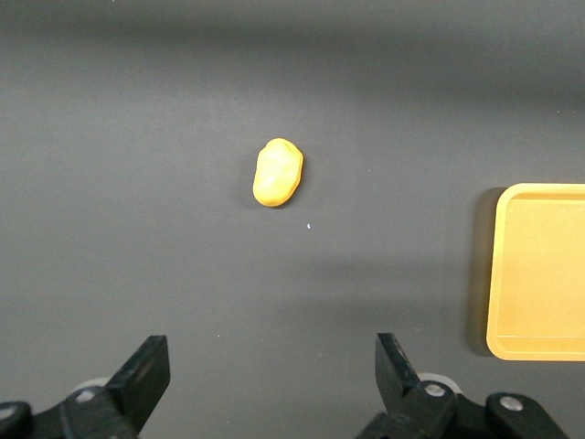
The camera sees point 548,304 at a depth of 53 cm.
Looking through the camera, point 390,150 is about 51 cm away.
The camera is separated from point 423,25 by 50 cm.
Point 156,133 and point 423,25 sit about 41 cm from each other.
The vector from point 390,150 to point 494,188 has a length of 17 cm.
